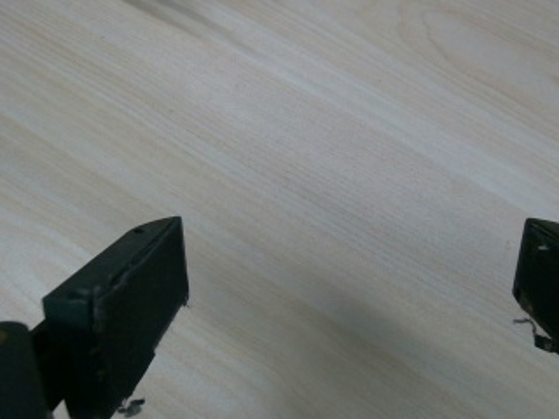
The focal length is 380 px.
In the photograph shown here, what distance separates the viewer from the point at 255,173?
6.68 inches

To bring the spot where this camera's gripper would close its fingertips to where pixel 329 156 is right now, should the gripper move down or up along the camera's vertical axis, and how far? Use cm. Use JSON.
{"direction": "up", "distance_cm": 3.3}

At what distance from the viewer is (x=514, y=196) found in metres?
0.159

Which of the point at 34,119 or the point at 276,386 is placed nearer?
the point at 276,386

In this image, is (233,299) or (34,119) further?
(34,119)

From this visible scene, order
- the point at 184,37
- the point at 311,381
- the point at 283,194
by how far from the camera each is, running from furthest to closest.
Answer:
the point at 184,37, the point at 283,194, the point at 311,381

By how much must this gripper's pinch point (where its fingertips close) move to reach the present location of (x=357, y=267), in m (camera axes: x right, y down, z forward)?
(0.013, 0.016, 0.045)

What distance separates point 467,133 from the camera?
168mm

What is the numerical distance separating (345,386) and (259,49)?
157mm

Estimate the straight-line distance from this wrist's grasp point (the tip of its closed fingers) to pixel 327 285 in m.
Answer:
0.049

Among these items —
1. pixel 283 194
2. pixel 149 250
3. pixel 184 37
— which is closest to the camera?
pixel 149 250

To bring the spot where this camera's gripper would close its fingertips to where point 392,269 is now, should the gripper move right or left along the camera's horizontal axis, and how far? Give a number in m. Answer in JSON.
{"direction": "right", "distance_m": 0.028}

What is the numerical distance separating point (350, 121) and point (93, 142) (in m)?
0.117

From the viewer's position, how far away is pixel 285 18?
7.52 inches

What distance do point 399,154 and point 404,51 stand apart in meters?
0.055

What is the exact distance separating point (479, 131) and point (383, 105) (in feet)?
0.152

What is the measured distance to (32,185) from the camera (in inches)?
6.89

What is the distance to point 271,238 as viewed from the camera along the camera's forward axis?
0.530ft

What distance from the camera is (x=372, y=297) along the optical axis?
0.152 m

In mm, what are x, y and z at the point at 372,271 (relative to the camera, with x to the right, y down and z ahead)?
(39, 26, 155)

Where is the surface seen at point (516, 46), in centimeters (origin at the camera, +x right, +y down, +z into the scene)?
(11.9, -8.2, 17.9)

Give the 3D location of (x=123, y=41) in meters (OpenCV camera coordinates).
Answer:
(-0.076, -0.083, 0.193)

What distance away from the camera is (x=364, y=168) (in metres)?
0.167

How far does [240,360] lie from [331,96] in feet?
0.401

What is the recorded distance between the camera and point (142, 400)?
14.5cm

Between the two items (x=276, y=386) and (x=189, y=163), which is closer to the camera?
(x=276, y=386)
